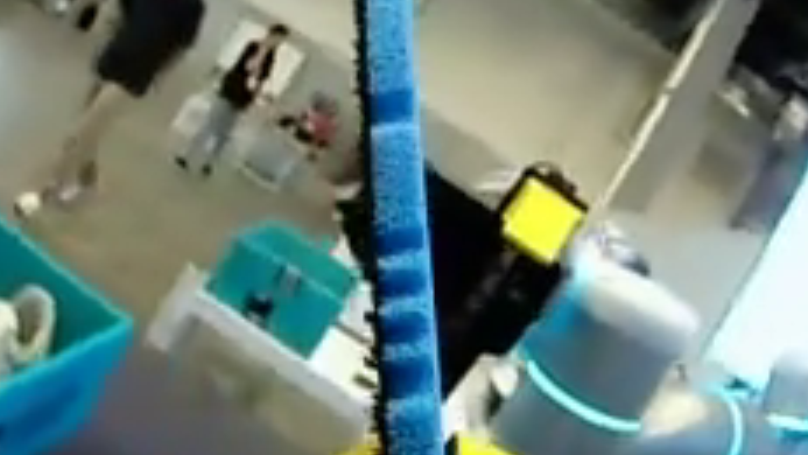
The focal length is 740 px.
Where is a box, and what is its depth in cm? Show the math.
Pixel: (288, 285)
Endpoints: (233, 248), (337, 319)
Size in the image = √((337 - 233)² + (319 - 248)²) = 126 px
True size ≈ 27.3 cm
Depth = focal length × true size / size in the image = 740 × 27.3 / 126 = 160.3 cm
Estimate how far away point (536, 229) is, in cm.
28.6
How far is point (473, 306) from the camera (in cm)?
35.9
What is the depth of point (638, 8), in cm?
801.5
